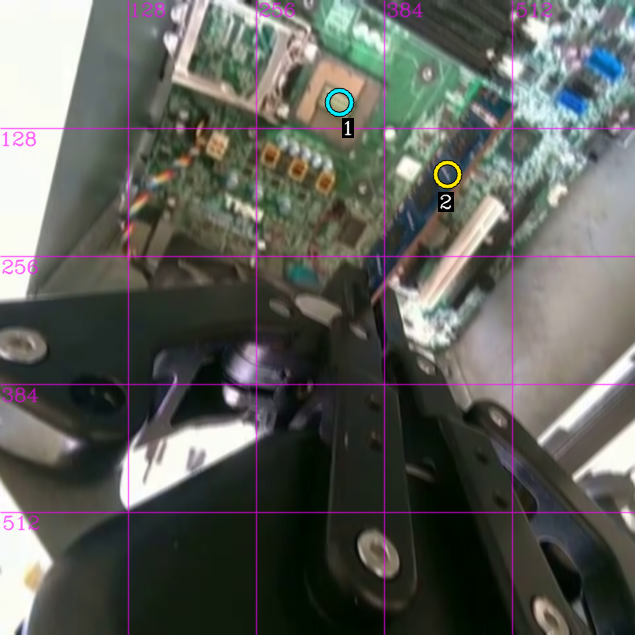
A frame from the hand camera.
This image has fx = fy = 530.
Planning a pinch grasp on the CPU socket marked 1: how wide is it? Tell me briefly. Something like 4.1cm.
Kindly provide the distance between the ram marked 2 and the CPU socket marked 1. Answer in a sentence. My estimate is 18.4cm.
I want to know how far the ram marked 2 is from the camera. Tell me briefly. About 14.4cm from the camera.
